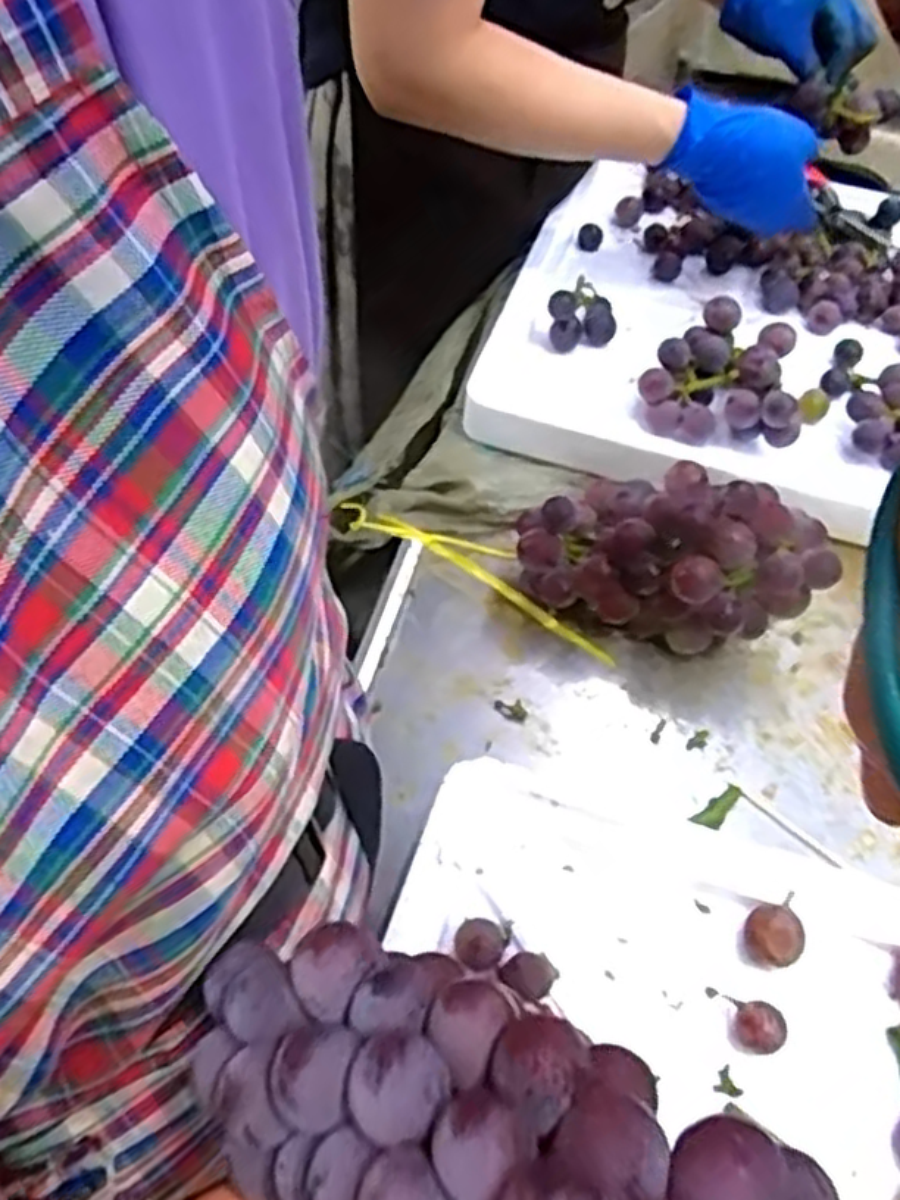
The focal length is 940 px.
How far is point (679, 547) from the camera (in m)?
0.547
